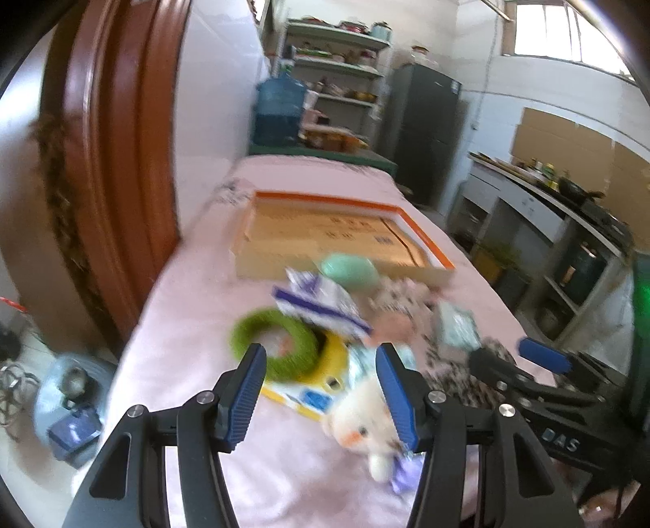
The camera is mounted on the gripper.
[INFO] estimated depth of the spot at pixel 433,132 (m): 1.875
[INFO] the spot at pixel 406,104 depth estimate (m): 1.687
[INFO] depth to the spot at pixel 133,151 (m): 0.185
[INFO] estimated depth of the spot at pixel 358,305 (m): 0.244
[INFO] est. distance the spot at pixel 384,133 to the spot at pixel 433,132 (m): 0.493
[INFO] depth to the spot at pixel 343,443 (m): 0.126
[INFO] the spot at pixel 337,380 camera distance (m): 0.182
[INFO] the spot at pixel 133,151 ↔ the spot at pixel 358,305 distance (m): 0.299
